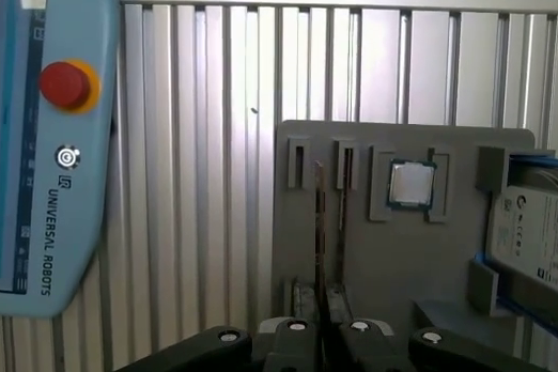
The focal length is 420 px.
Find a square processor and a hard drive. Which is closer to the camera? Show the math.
Square processor: at (414, 184), depth ~ 32.1 cm
Hard drive: at (551, 238), depth ~ 26.3 cm
Depths: 26.3 < 32.1
Closer to the camera: hard drive
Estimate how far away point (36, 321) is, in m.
0.341
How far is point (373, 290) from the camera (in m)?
0.341
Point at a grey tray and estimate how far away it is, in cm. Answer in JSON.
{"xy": [400, 266], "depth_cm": 34.0}
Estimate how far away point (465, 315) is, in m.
0.347
